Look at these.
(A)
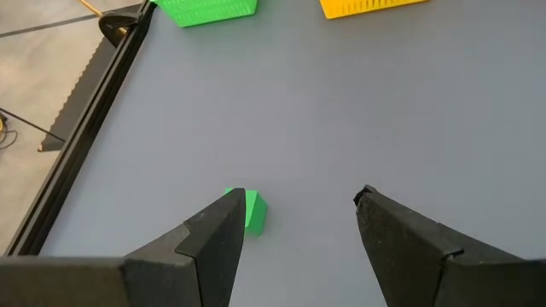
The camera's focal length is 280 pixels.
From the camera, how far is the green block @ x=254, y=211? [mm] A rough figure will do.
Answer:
approximately 220 millimetres
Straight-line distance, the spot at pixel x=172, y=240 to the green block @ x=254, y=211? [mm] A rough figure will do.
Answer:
approximately 156 millimetres
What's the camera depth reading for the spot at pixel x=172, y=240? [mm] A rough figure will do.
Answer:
approximately 66 millimetres
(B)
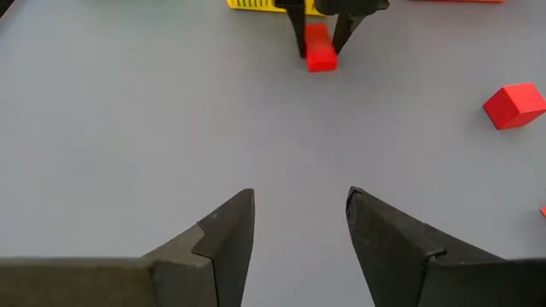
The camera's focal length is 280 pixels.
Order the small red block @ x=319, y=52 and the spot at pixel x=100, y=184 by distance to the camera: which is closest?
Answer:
the spot at pixel x=100, y=184
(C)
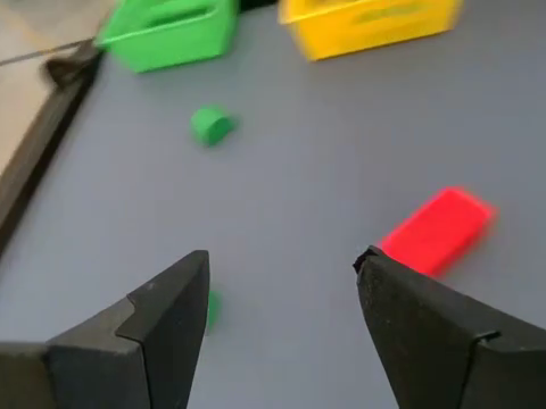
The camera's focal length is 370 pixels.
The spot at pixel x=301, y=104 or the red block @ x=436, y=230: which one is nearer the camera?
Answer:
the red block @ x=436, y=230
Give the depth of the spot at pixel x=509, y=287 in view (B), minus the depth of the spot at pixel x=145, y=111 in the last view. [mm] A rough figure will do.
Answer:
-370 millimetres
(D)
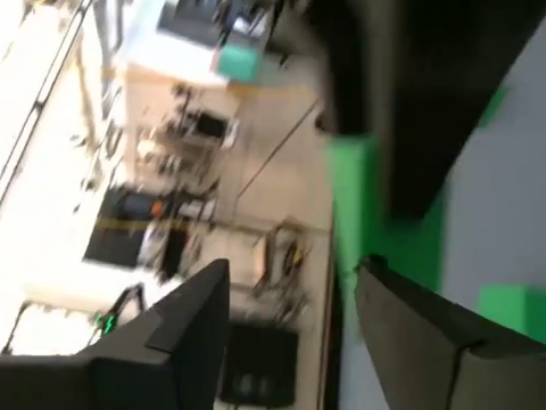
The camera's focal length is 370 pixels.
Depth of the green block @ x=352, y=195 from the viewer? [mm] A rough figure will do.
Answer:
approximately 105 millimetres
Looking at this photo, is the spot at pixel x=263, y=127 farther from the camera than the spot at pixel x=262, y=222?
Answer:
yep
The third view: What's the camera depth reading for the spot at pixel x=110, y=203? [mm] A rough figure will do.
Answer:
approximately 343 millimetres
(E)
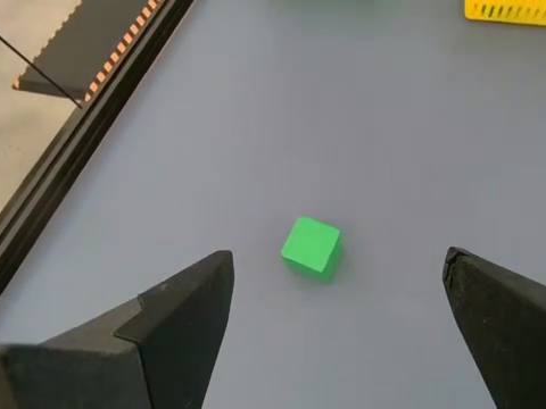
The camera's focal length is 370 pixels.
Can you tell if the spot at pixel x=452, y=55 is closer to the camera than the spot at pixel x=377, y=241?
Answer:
nope
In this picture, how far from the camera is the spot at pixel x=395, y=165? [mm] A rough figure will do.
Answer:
approximately 274 millimetres
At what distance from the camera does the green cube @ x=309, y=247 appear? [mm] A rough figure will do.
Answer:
approximately 228 millimetres
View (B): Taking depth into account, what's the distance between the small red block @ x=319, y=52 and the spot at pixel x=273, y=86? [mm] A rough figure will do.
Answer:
approximately 62 millimetres
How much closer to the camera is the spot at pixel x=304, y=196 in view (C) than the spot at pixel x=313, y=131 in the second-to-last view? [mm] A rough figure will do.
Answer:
3063 millimetres
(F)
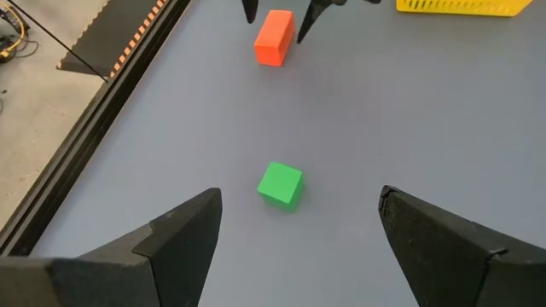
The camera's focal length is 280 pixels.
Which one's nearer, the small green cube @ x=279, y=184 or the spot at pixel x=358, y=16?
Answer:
the small green cube @ x=279, y=184
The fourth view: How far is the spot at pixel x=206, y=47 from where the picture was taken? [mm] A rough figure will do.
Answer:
approximately 4407 millimetres
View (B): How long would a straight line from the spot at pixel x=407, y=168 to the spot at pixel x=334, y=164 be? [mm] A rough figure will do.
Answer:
approximately 65 millimetres
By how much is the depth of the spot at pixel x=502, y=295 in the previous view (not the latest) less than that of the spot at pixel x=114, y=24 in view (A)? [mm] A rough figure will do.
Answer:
373 millimetres
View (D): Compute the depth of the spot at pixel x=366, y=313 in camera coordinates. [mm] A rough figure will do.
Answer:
approximately 98 millimetres
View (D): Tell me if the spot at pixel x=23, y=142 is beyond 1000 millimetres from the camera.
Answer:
yep
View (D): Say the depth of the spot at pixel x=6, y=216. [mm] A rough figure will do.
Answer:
approximately 3036 millimetres
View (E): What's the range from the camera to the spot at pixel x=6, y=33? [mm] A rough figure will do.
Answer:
approximately 2166 millimetres
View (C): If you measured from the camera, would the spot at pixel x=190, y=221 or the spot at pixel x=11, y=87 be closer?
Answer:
the spot at pixel x=190, y=221
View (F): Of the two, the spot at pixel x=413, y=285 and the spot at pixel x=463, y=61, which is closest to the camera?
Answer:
the spot at pixel x=413, y=285
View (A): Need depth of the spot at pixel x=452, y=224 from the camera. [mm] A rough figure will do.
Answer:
approximately 199 millimetres
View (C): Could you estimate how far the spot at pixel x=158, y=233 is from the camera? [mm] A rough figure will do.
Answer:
approximately 307 millimetres
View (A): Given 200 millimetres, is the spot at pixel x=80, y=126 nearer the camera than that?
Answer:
nope
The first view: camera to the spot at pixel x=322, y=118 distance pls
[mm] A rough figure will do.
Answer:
approximately 277 millimetres
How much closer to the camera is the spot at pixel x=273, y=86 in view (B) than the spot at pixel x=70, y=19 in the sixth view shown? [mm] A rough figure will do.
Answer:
1747 millimetres
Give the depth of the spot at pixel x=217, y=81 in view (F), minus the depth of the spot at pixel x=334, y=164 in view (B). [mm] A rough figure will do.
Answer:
83 millimetres
